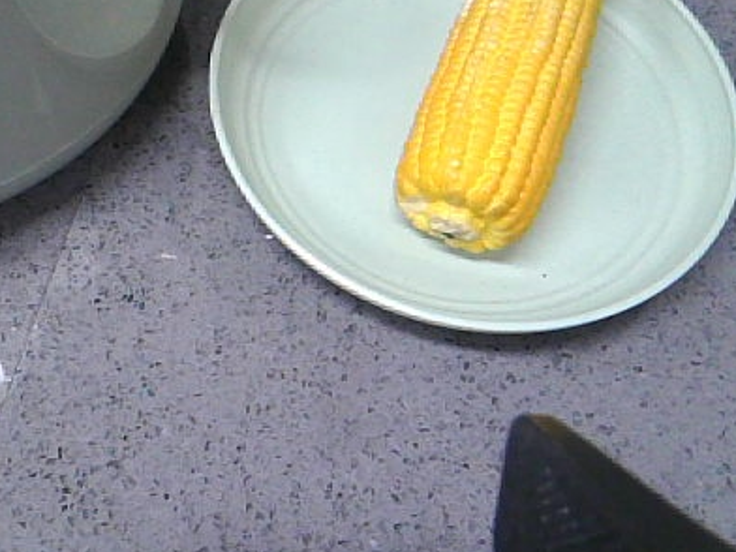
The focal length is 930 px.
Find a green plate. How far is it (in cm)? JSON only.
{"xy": [329, 42], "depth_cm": 37.7}
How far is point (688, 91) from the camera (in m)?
0.356
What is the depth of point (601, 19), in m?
0.377
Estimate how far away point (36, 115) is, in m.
0.291
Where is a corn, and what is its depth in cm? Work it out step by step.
Position in the image: (500, 100)
Edge pixels: (456, 24), (582, 69)
Apparent size = sqrt((582 - 456)^2 + (69 - 24)^2) = 134 px
Actual size ≈ 4.7 cm
Distance from the camera = focal length * actual size / apparent size = 930 * 4.7 / 134 = 32.6 cm
